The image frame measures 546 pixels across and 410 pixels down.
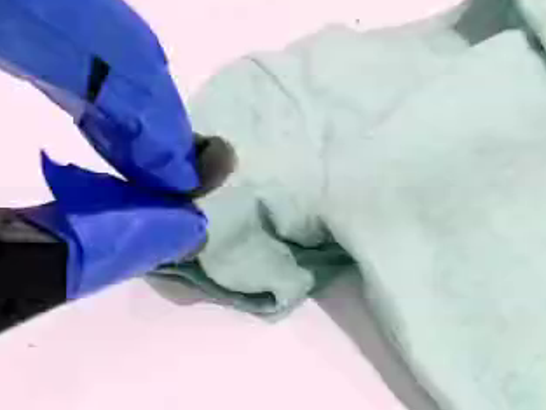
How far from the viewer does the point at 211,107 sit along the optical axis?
0.27 meters

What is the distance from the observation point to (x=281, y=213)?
0.21m

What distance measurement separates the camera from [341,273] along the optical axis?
0.19 meters

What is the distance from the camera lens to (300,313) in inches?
7.11
